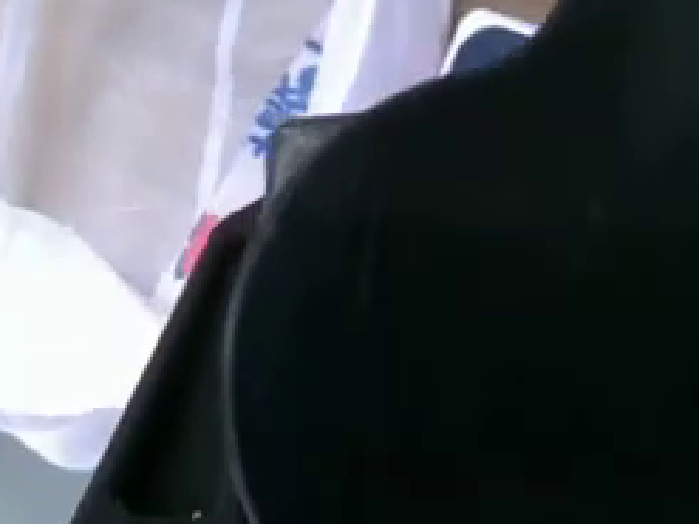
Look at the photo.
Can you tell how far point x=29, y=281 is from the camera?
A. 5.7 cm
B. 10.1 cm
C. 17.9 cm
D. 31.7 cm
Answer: D
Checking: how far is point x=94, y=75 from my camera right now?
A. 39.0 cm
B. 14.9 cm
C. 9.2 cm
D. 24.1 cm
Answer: A
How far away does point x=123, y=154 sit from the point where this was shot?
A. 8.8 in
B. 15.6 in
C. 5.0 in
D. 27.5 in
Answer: B
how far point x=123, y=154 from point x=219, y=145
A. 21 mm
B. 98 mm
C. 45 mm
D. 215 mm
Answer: C
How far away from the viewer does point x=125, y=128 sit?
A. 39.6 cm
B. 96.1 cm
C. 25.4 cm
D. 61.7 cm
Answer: A
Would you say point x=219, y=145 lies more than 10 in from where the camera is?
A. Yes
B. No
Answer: A
